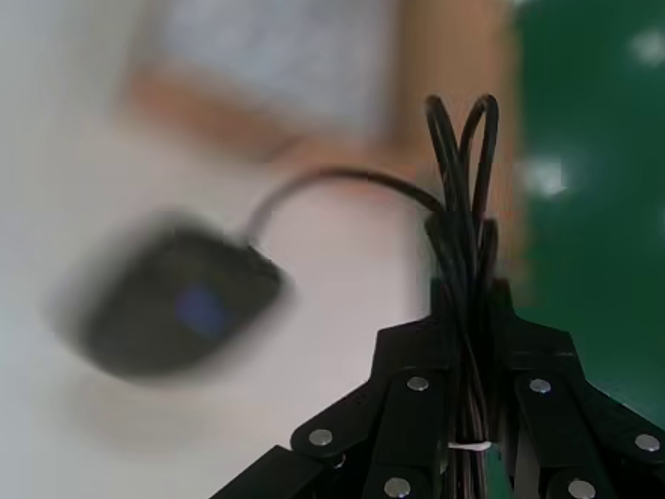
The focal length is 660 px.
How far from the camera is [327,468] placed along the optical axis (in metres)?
0.095

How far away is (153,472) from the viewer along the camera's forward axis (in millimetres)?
342

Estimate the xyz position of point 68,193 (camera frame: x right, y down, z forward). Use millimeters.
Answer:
(-138, -29, 377)

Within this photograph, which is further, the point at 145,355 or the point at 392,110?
the point at 392,110

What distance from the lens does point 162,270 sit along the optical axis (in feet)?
1.182

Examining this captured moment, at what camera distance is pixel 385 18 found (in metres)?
0.506

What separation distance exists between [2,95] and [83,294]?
0.116 metres

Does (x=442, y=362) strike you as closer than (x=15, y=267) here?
Yes

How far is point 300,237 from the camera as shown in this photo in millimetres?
419

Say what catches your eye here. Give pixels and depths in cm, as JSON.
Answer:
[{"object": "box", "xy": [288, 27], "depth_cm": 46.9}, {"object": "black mouse", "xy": [181, 306], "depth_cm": 35.9}]

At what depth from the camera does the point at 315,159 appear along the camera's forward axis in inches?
16.50

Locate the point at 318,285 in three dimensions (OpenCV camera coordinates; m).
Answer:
(-0.007, 0.023, 0.413)

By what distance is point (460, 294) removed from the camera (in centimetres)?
14.1

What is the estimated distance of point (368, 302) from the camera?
1.380 ft

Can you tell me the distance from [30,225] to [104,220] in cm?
3.5

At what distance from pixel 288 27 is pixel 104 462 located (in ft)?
0.984

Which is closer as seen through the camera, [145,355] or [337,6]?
[145,355]

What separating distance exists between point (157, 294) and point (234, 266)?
0.043m
